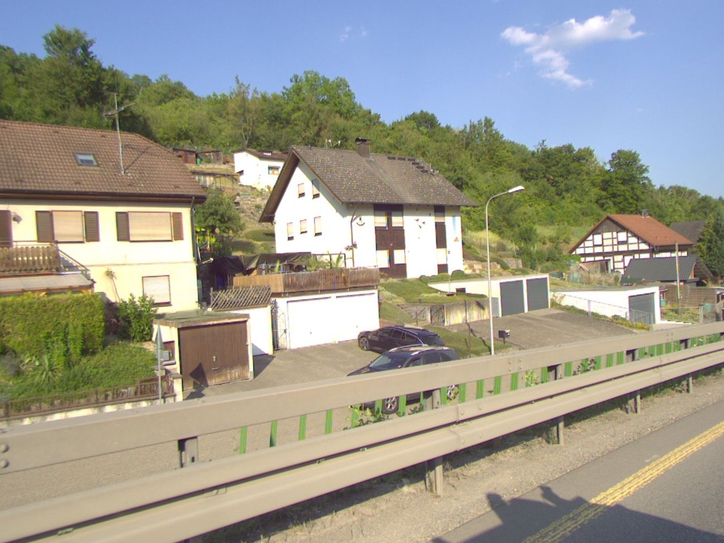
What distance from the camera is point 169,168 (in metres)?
25.2

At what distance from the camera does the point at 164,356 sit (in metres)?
18.5

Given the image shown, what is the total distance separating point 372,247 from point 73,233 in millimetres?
22273

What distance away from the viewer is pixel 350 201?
38656 mm

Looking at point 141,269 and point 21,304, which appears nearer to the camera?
point 21,304

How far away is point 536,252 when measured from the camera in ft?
196

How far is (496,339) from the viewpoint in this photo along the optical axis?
25.0m

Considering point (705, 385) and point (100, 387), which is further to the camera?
point (100, 387)

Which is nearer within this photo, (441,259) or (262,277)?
(262,277)

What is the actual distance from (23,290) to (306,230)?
86.6ft

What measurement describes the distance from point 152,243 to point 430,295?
17.8 metres

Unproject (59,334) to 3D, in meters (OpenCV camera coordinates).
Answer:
(-9.90, 1.97, 17.08)

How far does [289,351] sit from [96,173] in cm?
1147

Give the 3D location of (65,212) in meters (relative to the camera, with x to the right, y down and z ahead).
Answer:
(-11.94, -2.31, 21.17)

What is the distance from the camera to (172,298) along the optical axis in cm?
2382

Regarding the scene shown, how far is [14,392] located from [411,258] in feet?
101

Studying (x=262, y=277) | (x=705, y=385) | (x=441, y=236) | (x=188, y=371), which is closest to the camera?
(x=705, y=385)

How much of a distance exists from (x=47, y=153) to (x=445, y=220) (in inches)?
1189

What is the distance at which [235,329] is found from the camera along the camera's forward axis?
20.3 metres

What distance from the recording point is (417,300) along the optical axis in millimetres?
34081

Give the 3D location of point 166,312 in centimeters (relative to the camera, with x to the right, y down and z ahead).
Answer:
(-864, 172, 2336)

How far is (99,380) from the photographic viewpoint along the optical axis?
16.9m

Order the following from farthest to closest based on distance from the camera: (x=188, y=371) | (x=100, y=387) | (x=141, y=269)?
1. (x=141, y=269)
2. (x=188, y=371)
3. (x=100, y=387)
